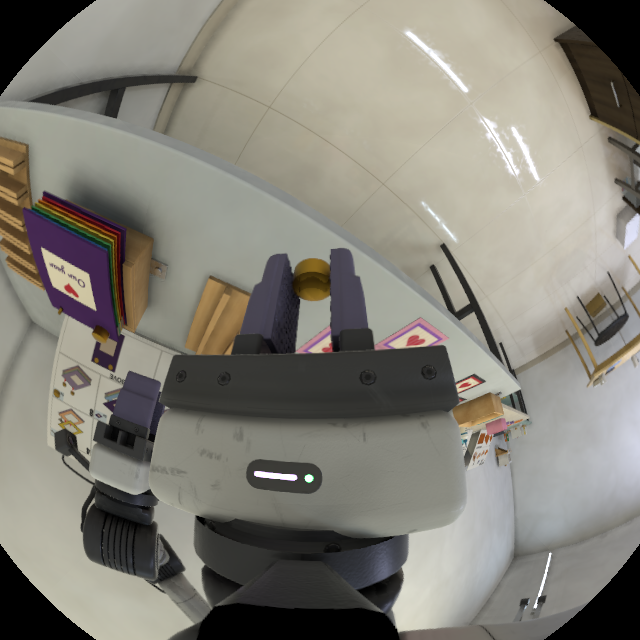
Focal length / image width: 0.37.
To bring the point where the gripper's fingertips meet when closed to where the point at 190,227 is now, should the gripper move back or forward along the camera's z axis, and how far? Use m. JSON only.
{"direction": "forward", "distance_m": 0.050}

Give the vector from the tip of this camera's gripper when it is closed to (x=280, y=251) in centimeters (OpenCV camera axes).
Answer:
(-3.2, -3.8, 7.6)

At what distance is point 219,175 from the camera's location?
14.4 centimetres

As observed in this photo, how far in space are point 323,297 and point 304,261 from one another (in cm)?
2.2

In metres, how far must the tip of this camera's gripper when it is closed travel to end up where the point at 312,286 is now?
0.011

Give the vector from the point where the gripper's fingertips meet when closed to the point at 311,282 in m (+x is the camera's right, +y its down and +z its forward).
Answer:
(-0.001, 0.005, -0.012)

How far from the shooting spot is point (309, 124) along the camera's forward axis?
0.659 meters

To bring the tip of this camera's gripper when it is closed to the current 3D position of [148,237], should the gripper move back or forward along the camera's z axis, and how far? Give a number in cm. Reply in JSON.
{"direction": "forward", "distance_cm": 5.0}

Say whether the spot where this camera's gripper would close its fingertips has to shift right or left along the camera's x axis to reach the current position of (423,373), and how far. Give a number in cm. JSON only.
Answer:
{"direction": "right", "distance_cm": 3.3}

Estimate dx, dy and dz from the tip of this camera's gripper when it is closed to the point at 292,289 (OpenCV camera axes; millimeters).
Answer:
(-11, 8, -8)

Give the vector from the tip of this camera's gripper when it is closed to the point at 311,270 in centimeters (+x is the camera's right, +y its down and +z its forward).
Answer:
(-0.1, -0.1, -1.4)

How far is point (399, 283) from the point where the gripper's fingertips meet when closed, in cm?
13.6

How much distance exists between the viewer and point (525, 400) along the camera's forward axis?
2.101m

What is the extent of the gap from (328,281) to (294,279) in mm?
17

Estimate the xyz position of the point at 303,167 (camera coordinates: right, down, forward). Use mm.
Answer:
(-66, -610, 805)

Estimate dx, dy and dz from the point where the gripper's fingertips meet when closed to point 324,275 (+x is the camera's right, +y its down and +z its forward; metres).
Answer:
(0.006, 0.001, -0.013)

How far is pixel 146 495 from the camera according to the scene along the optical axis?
12.8 cm

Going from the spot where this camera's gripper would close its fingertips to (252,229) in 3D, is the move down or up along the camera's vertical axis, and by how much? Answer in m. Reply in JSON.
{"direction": "up", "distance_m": 0.054}

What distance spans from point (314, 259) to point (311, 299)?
0.022 metres

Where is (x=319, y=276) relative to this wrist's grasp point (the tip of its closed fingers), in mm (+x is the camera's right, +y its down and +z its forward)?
(3, 2, -14)
